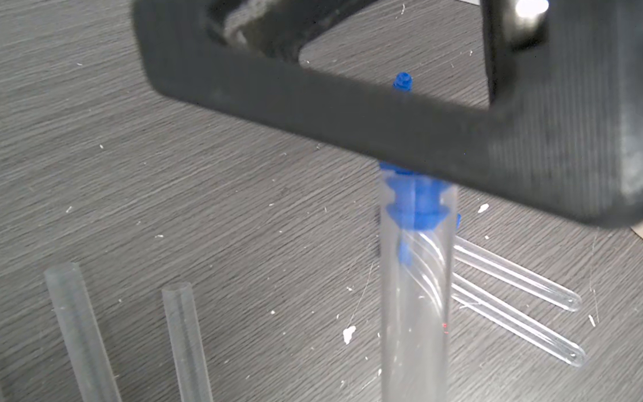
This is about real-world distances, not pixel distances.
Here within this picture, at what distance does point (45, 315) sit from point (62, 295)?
1.2 cm

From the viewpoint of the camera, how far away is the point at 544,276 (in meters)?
0.267

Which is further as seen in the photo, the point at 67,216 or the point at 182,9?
the point at 67,216

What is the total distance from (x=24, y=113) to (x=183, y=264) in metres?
0.140

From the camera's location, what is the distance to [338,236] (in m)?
0.273

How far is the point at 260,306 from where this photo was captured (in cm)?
25.3

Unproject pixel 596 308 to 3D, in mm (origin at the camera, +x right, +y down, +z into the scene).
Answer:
(213, 78, 259)

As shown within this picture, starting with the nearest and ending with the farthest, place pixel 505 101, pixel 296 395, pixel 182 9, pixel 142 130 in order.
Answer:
pixel 505 101 → pixel 182 9 → pixel 296 395 → pixel 142 130

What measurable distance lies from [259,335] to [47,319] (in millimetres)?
113

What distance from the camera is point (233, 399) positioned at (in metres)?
0.233

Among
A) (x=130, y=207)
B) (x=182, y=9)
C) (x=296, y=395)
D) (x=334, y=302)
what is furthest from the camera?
(x=130, y=207)

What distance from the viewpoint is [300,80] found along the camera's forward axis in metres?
0.064

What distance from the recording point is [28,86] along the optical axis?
1.003ft

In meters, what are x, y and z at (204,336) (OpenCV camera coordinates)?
(-0.067, 0.076, 0.246)

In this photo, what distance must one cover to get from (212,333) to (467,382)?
0.165 metres

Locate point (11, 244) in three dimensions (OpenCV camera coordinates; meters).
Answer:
(-0.173, 0.025, 0.264)

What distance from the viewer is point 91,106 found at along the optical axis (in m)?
0.302

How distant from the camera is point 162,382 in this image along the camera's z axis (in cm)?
23.6

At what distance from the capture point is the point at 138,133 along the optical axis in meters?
0.296

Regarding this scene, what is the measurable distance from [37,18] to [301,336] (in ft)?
0.922

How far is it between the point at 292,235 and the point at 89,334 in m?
0.123

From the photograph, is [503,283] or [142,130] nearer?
[503,283]

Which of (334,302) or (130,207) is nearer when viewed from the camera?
(334,302)
